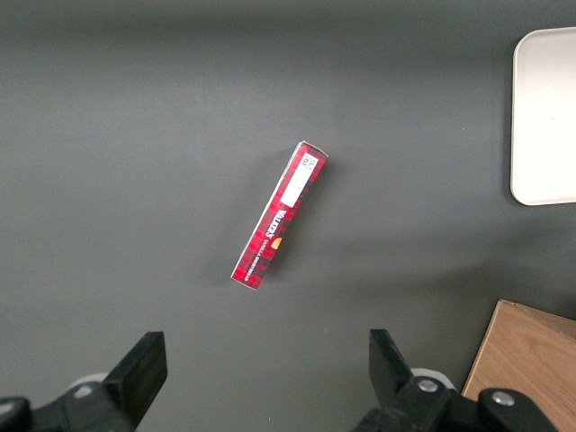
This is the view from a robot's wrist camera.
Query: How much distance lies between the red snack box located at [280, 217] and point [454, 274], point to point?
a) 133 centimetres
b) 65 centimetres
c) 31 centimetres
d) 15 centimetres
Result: c
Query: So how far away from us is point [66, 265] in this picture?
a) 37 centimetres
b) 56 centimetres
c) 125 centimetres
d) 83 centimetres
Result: b
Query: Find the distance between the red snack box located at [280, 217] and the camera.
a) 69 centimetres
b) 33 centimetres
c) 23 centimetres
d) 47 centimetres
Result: d
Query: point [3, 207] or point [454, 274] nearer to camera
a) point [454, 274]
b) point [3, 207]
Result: b
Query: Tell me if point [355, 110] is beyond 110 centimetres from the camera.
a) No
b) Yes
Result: a
